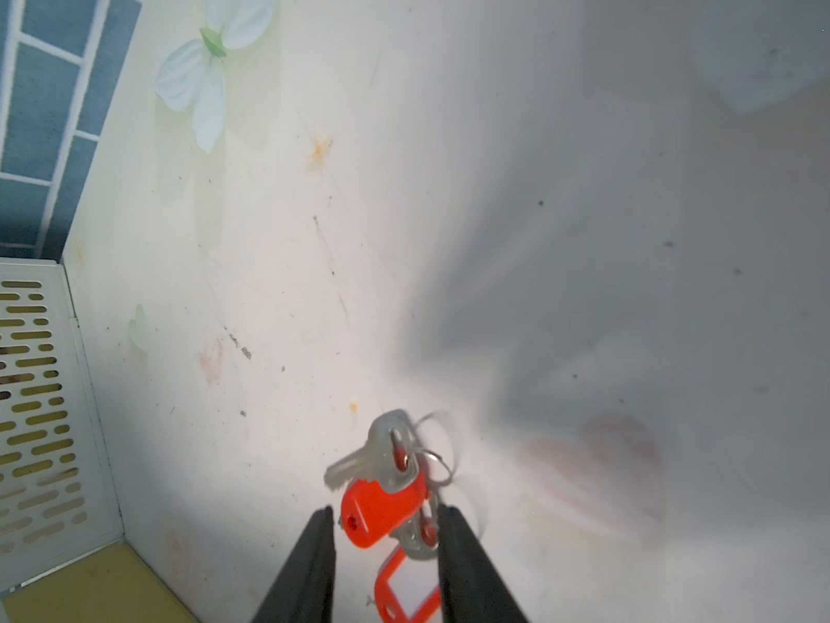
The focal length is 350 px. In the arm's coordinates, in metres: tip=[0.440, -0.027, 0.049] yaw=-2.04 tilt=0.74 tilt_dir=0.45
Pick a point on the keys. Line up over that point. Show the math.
Keys: pixel (374, 504)
Spot straight below the gripper: (442, 470)
Offset right in the picture ≈ -0.027 m
Offset up in the picture ≈ -0.018 m
Picture right, in the arm's axes = (cos(yaw), sin(yaw)) = (cos(-2.04), sin(-2.04)) = (-0.452, -0.892)
Picture up, in the arm's axes = (-sin(yaw), cos(yaw)) = (0.892, -0.452)
Move = offset right × picture right + offset up × picture up = -0.027 × (-0.452, -0.892) + (-0.018) × (0.892, -0.452) = (-0.004, 0.032) m
New position = tip + move = (0.440, -0.027) + (-0.004, 0.032) = (0.436, 0.005) m
Distance to move = √((-0.004)² + 0.032²) = 0.032 m
Lined up already (within 0.02 m)? 0.032 ≥ 0.02, so no
